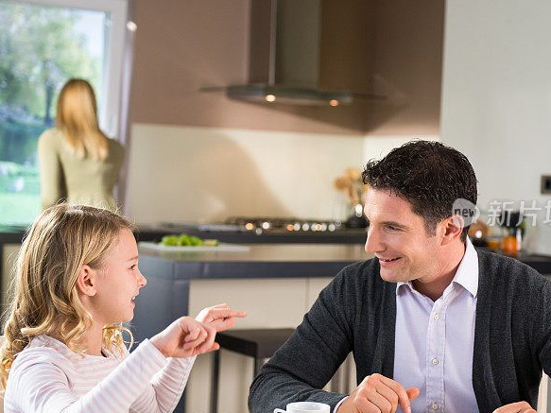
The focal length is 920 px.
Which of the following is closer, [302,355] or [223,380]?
[302,355]

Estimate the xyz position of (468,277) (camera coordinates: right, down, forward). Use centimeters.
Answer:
(39, 14, 185)

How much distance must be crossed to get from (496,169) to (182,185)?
214 cm

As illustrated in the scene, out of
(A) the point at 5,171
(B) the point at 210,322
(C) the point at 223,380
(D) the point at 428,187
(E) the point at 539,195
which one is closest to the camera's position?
(B) the point at 210,322

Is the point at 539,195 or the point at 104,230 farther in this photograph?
the point at 539,195

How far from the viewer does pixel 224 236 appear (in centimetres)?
469

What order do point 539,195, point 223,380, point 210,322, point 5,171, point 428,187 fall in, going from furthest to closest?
point 5,171, point 539,195, point 223,380, point 428,187, point 210,322

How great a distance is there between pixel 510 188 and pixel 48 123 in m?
2.66

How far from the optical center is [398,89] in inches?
234

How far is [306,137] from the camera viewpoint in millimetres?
5990

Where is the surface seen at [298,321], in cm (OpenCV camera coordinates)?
(8, 42, 335)

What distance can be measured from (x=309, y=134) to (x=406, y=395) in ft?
14.9

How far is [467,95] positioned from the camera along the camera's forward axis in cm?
425

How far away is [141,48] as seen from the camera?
543 cm

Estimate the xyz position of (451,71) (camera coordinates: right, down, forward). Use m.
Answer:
(0.83, -0.64, 4.36)

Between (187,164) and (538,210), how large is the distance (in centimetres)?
239

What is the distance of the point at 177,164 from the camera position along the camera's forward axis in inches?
218

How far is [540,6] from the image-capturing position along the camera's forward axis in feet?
12.5

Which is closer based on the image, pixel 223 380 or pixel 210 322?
pixel 210 322

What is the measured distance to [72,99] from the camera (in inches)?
183

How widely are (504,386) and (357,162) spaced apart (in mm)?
4400

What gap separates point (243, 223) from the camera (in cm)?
539

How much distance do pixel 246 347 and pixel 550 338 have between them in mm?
1248
